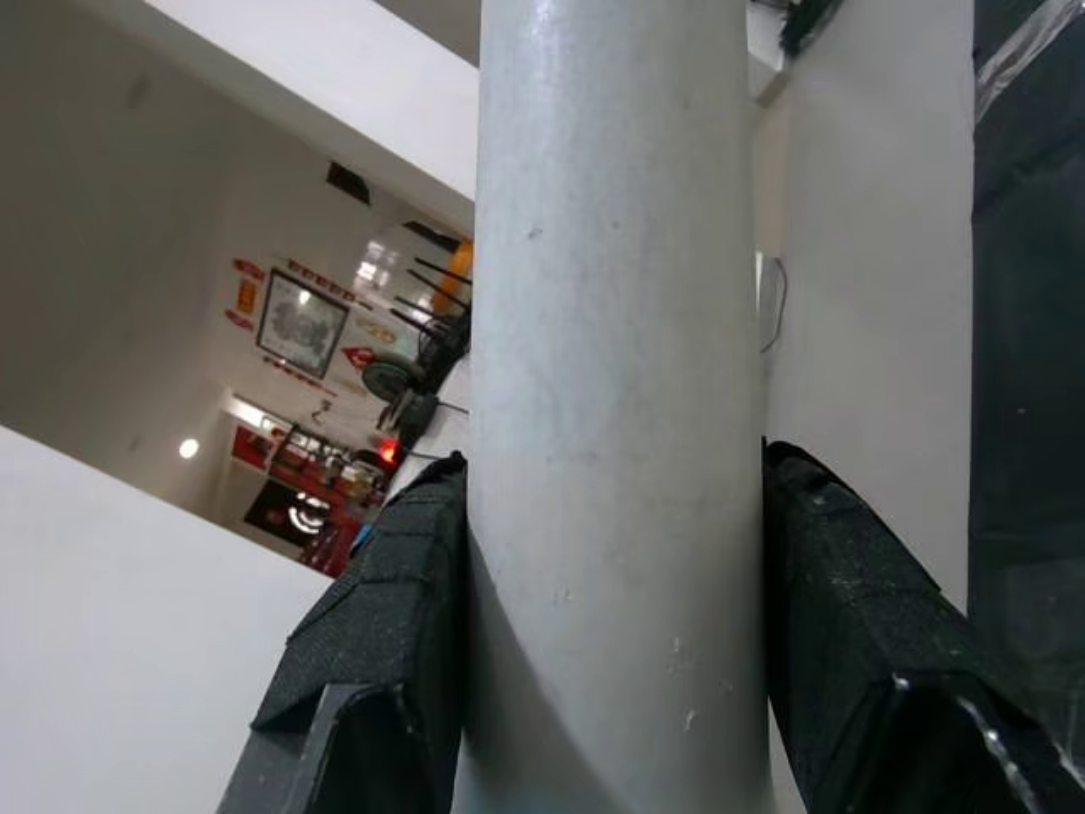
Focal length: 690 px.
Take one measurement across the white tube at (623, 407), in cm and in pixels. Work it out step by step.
Physical size ≈ 3.4 cm
Edge pixels: (472, 407), (755, 407)
Apparent size = 755 - 472 = 283 px
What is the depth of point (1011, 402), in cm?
29.9
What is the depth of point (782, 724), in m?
0.077
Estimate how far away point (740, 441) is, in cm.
7.9
